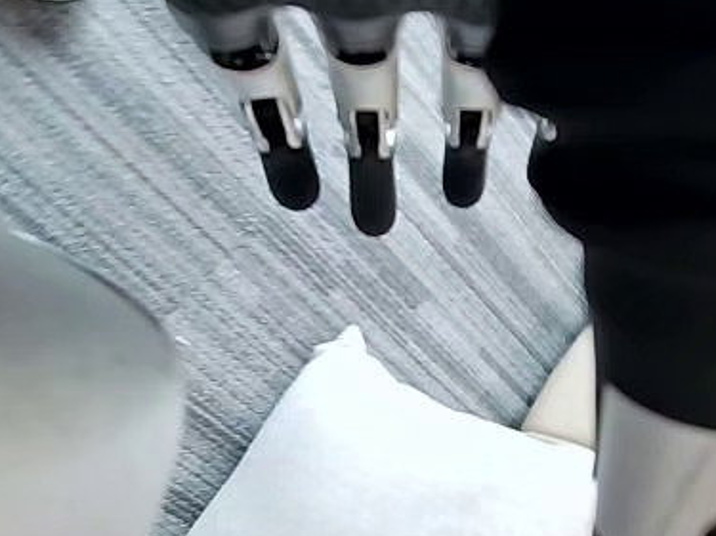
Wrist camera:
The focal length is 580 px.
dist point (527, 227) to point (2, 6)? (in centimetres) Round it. 58 cm
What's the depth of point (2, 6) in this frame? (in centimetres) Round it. 53 cm
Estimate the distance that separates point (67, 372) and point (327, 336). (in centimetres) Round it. 44 cm
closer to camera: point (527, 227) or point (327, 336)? Point (327, 336)
